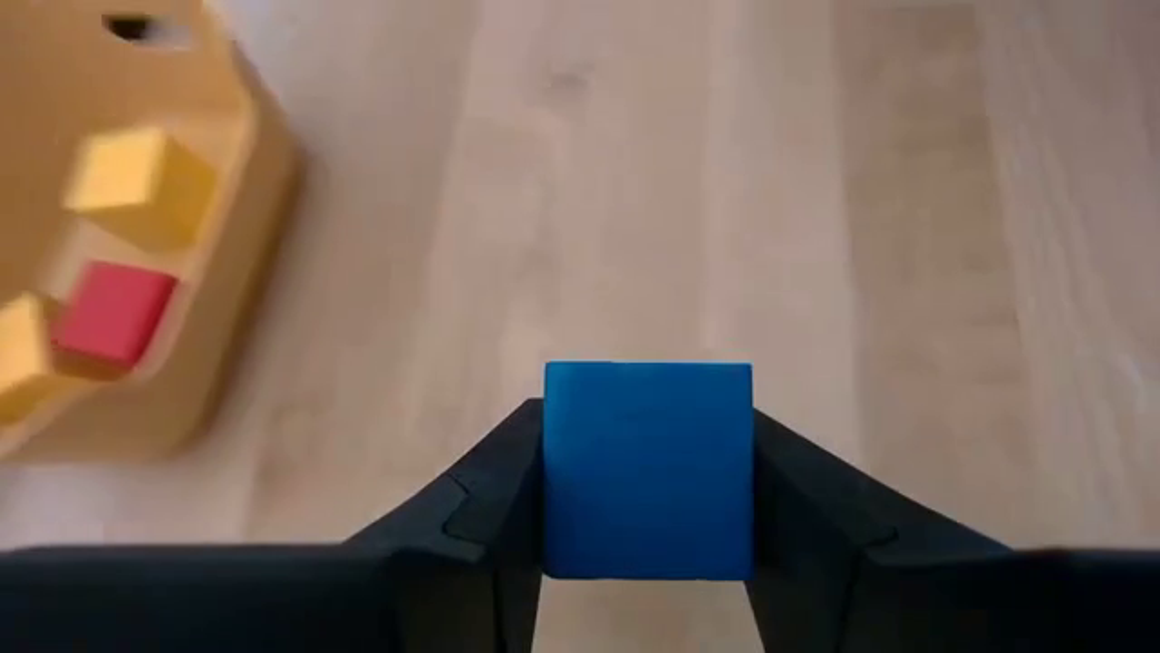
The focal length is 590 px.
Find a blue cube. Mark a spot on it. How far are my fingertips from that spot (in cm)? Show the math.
Where the fingertips would meet: at (639, 435), depth ~ 11.0 cm
Blue cube: at (646, 419), depth ~ 8.5 cm
Ahead = object depth - fingertip depth = 8.5 - 11.0 = -2.5 cm
Right of the fingertips ~ -0.1 cm
Down from the fingertips ~ -0.6 cm
Distance = sqrt(ahead**2 + right**2 + down**2) = sqrt((-2.5)**2 + (-0.1)**2 + (-0.6)**2) = 2.6 cm
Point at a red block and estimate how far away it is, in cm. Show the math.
Location: (115, 309)
Edges: (91, 358), (132, 267)
Apparent size = sqrt((132 - 91)**2 + (358 - 267)**2) = 100 px
Real size ~ 3.0 cm
Distance from the camera = focal length * real size / apparent size = 590 * 3.0 / 100 = 17.7 cm
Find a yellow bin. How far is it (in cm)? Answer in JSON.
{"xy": [118, 66], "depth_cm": 21.1}
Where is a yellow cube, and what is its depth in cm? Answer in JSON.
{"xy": [142, 180], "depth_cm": 19.1}
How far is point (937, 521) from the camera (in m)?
0.063
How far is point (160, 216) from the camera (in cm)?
19.6
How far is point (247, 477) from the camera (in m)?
0.189
